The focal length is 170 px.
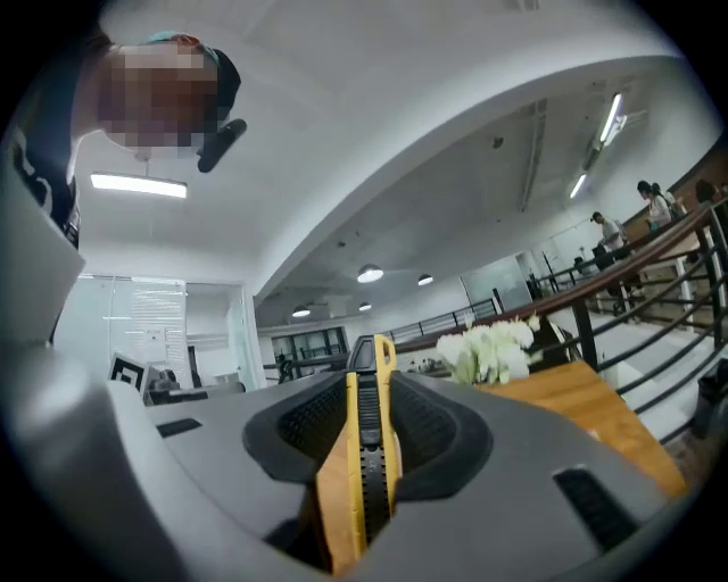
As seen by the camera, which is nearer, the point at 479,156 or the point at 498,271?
the point at 479,156

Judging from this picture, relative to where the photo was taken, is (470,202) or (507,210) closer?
(470,202)

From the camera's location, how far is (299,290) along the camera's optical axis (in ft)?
18.894

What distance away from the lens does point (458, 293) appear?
250.12 inches

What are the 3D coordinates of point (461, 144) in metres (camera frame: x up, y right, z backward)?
(2.501, 1.636, -2.223)

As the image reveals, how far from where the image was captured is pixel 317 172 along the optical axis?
160.1 cm

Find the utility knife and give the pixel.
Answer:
[367, 456]

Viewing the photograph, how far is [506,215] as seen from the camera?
4.522 metres

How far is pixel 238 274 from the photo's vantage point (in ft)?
8.120

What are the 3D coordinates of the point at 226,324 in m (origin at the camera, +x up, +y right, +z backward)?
(-0.559, -2.218, -2.272)

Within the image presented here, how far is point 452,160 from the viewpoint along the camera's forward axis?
2.557 metres

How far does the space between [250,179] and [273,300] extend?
12.852 feet

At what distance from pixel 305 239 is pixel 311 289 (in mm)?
4634

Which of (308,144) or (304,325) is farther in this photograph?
(304,325)

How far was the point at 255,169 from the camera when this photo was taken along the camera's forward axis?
6.439 feet

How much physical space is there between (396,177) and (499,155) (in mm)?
3336

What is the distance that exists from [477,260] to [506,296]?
2126 millimetres

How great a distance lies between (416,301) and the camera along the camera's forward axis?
7197mm
